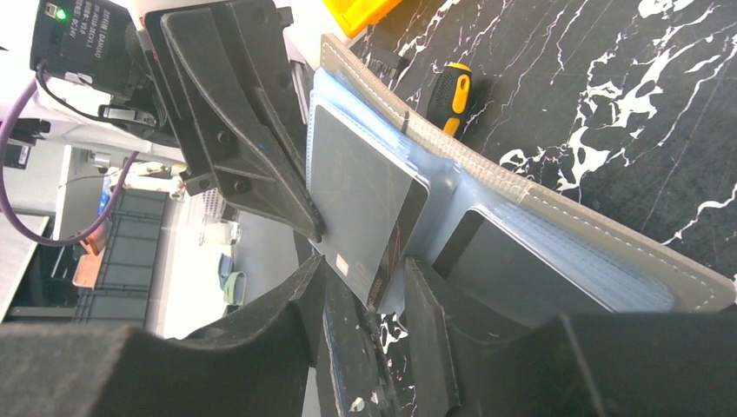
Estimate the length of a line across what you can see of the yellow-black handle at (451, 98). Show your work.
True size ≈ 2.9 cm
Opposite edges: (432, 94), (468, 103)
Size in the image = √((468 - 432)² + (103 - 94)²) = 37 px
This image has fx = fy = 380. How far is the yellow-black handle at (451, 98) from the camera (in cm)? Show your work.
Distance from the camera = focal length · true size / size in the image = 380 · 2.9 / 37 = 29.8 cm
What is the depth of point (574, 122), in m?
0.22
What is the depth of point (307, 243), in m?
0.57
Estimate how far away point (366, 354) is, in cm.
38.4
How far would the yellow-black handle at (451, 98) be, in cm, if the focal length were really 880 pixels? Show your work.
Distance from the camera = focal length · true size / size in the image = 880 · 2.9 / 37 = 69.0 cm
